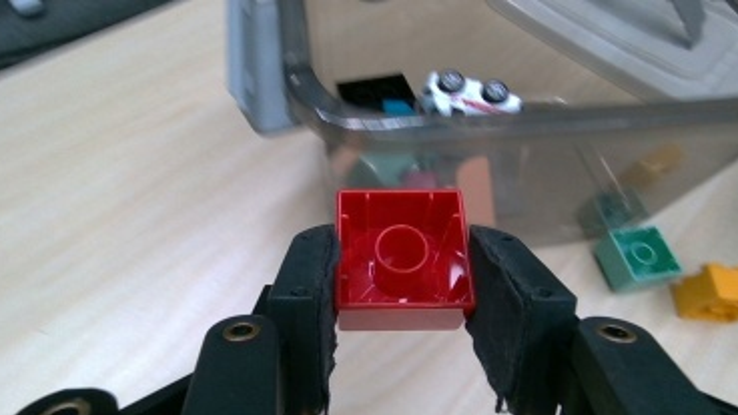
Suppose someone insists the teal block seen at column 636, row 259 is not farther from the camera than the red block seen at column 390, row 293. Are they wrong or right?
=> Wrong
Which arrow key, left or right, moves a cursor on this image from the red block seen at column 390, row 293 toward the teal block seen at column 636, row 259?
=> Right
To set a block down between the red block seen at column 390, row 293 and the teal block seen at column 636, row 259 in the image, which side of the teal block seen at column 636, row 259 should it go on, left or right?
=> Left
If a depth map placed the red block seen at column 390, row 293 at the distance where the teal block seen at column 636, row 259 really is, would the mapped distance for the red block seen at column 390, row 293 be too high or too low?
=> Too high
